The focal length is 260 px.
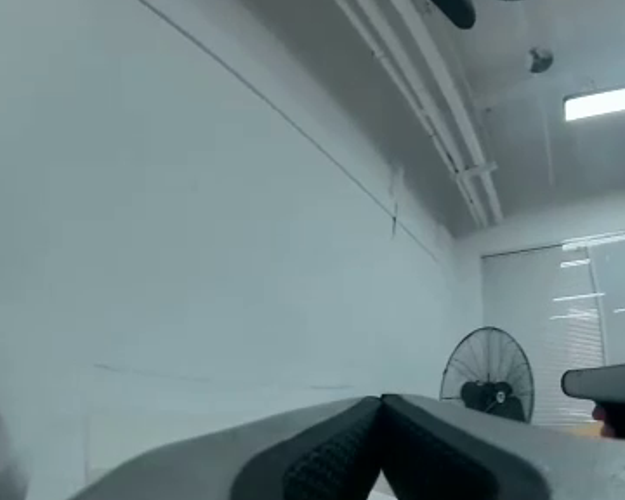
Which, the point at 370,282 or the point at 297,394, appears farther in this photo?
the point at 370,282

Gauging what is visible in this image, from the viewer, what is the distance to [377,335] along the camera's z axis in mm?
1372

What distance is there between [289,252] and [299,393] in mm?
563

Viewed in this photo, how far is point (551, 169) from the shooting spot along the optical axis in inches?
74.24

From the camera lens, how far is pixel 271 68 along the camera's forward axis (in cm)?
117.8

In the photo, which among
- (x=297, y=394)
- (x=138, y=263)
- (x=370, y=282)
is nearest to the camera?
(x=138, y=263)

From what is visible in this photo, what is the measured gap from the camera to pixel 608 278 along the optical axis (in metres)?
1.387

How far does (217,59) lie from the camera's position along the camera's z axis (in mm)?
975

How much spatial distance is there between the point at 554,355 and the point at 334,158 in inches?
96.26

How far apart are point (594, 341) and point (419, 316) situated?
5.468 feet

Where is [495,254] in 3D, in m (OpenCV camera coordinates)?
(1.917, 0.022, 2.318)

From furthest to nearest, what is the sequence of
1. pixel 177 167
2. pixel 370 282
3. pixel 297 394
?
pixel 370 282 → pixel 297 394 → pixel 177 167

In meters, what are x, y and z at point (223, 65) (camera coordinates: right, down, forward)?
(-0.401, -0.759, 0.990)

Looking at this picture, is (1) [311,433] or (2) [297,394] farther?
(2) [297,394]

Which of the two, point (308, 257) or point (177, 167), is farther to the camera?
point (308, 257)

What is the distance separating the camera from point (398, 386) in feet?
4.643

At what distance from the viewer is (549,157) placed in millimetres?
1777

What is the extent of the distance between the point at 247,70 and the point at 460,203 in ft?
8.804

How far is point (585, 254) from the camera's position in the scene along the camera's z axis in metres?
1.617

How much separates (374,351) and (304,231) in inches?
29.31

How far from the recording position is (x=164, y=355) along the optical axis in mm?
692

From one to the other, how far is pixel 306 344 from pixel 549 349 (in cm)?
223.1

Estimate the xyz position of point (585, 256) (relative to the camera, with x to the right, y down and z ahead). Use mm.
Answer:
(2528, 10, 1612)
